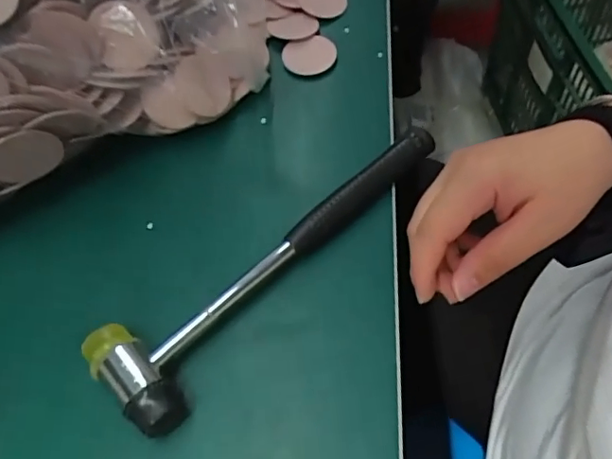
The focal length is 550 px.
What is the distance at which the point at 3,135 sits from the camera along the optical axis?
0.34 metres

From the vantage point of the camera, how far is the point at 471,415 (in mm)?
509

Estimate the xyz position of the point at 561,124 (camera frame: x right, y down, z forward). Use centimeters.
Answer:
(15.3, -6.3, 31.9)

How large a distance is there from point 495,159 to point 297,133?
0.642 ft

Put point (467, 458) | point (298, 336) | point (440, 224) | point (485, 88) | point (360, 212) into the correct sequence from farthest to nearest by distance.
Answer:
1. point (485, 88)
2. point (467, 458)
3. point (360, 212)
4. point (298, 336)
5. point (440, 224)

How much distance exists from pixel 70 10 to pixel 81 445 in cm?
26.6

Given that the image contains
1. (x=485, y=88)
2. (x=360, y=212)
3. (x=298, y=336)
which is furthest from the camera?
(x=485, y=88)

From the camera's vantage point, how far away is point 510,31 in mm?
1113

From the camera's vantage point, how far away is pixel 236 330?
13.37 inches

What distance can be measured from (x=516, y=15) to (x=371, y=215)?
0.90 m

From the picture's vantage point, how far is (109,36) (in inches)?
14.63

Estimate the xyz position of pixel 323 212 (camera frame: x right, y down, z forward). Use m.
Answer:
(0.012, -0.011, 0.360)

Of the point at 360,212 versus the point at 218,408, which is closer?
the point at 218,408

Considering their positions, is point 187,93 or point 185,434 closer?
point 185,434

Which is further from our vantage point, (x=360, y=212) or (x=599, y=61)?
(x=599, y=61)

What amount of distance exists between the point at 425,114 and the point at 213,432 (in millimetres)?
917

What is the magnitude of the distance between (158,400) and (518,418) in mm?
251

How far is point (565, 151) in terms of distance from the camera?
0.973ft

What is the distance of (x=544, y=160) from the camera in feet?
0.96

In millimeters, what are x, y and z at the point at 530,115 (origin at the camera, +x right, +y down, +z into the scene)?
(482, -244, 1149)

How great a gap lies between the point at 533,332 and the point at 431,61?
78.4 cm

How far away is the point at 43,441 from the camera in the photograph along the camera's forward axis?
1.100 feet

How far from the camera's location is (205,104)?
0.40 metres
